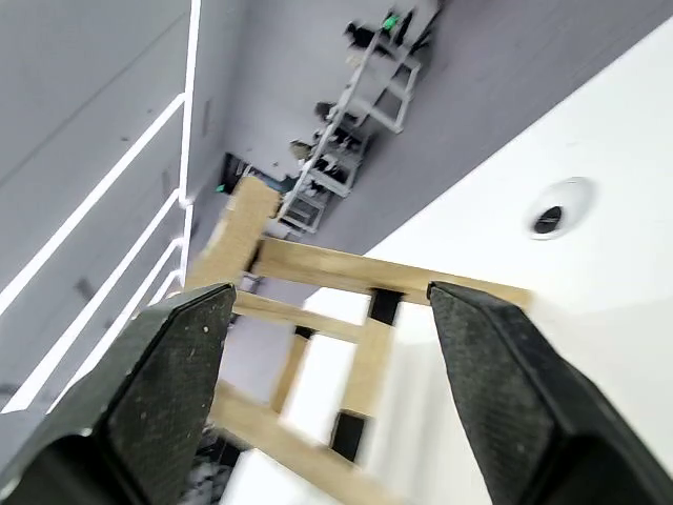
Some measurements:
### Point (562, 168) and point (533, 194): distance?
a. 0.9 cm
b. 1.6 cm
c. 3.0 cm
c

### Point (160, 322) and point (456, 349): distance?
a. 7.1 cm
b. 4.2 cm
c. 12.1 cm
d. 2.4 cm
a

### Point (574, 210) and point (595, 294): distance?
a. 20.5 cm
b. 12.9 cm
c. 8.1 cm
c

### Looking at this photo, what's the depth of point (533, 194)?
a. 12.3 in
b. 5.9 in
a

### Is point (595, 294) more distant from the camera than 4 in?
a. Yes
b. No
a

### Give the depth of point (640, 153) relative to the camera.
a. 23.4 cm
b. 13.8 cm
a

